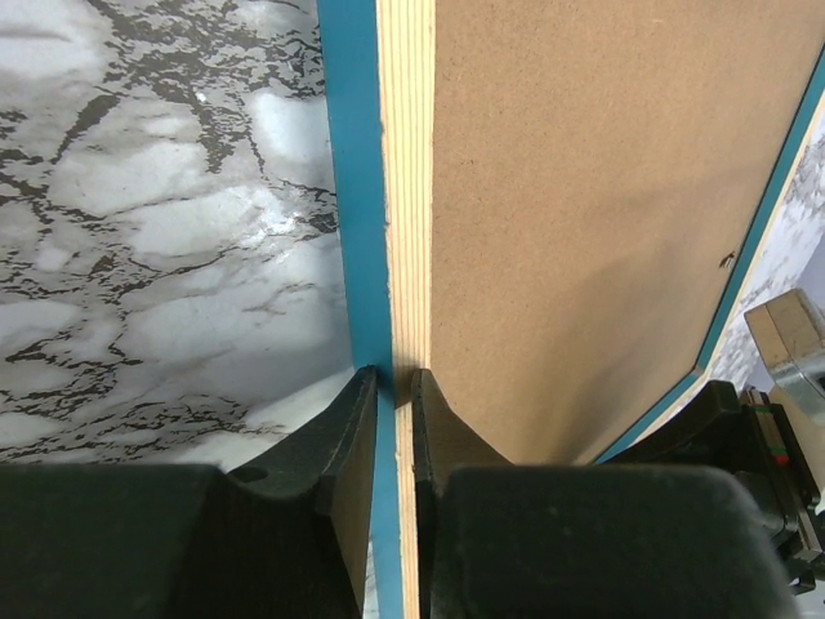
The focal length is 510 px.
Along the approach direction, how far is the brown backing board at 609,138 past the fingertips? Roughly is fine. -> That'd be 9 centimetres.
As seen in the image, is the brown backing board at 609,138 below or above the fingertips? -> In the image, the brown backing board at 609,138 is above the fingertips.
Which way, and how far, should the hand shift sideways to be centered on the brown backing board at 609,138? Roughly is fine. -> Roughly 8 centimetres right for the brown backing board at 609,138.
